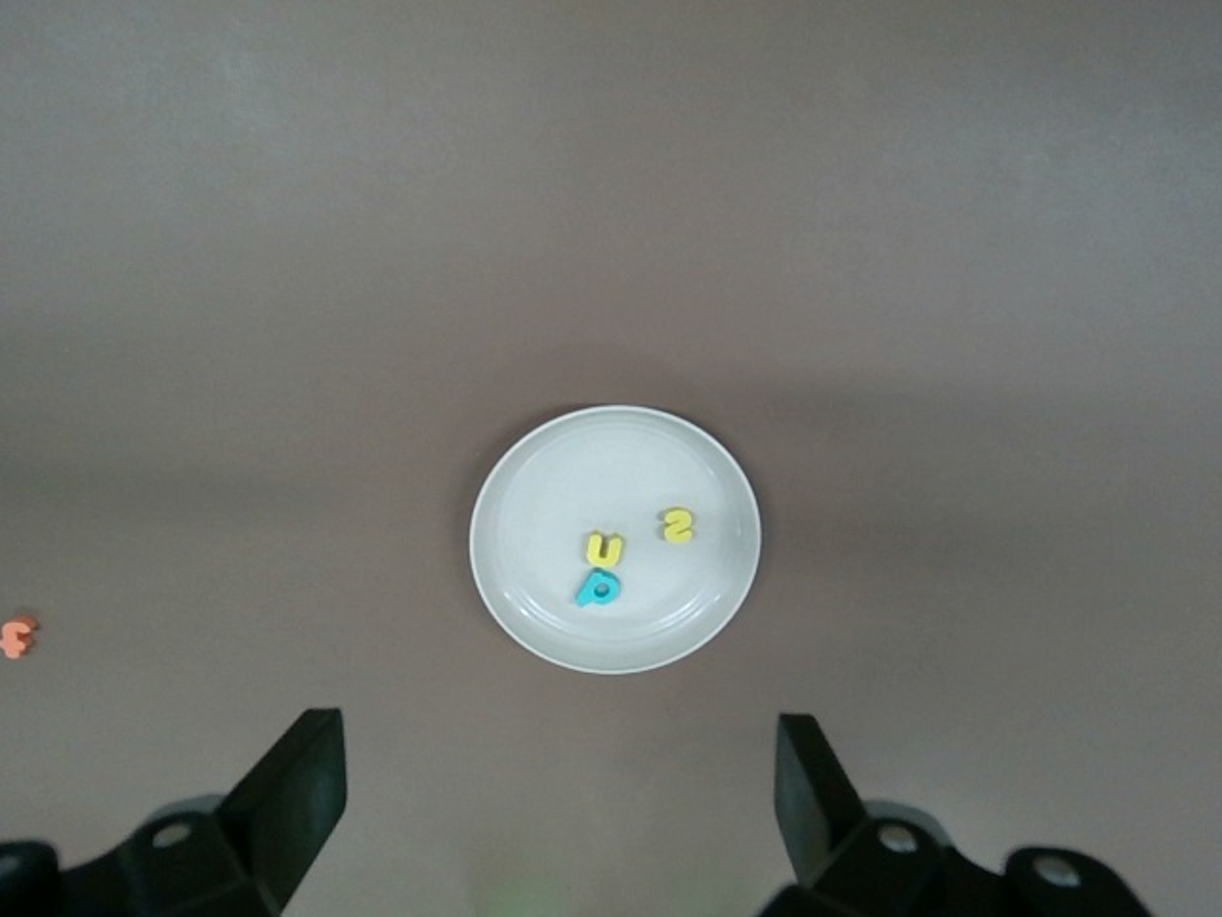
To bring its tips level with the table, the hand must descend 348 mm.
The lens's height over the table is 487 mm.
